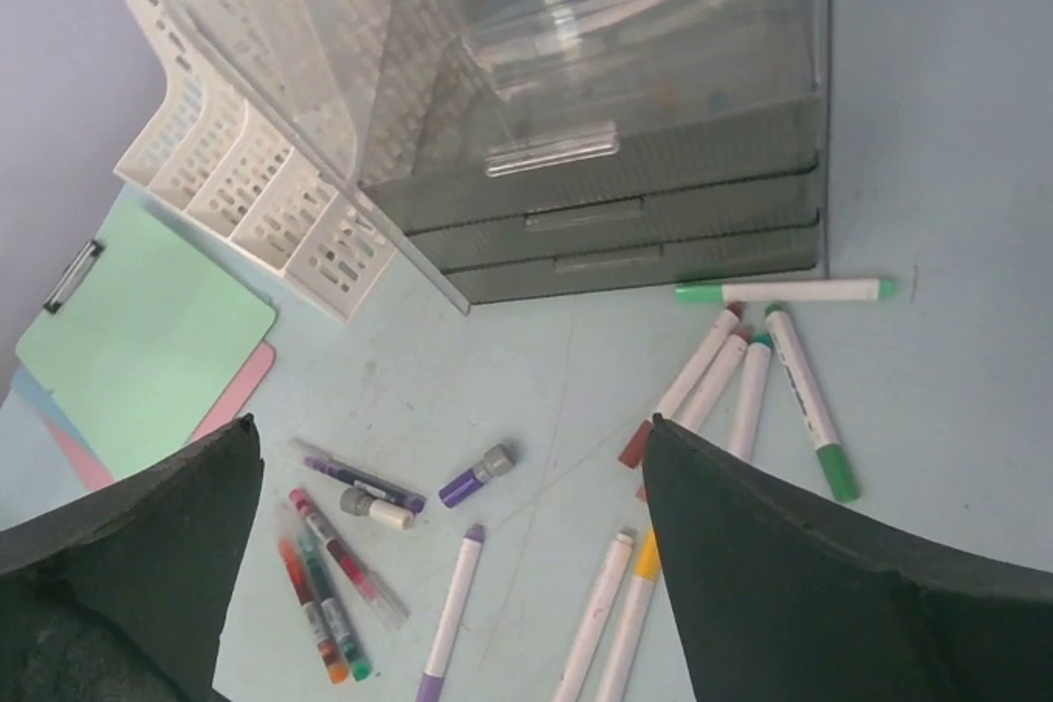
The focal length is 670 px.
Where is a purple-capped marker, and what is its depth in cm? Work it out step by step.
Position in the image: (494, 464)
Edges: (443, 502), (507, 453)
Span in pixels = √((507 - 443)² + (502 - 453)²) = 81 px
Actual span ≈ 5.6 cm
Distance = focal length · actual span / span in pixels = 670 · 5.6 / 81 = 46.3 cm
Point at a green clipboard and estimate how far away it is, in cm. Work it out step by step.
Position in the image: (140, 340)
Edges: (74, 424), (201, 254)
Span in pixels = √((201 - 74)² + (424 - 254)²) = 212 px
Actual span ≈ 21.8 cm
Distance = focal length · actual span / span in pixels = 670 · 21.8 / 212 = 68.9 cm
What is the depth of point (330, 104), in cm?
36.6
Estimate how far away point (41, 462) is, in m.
0.695
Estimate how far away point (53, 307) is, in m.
0.753
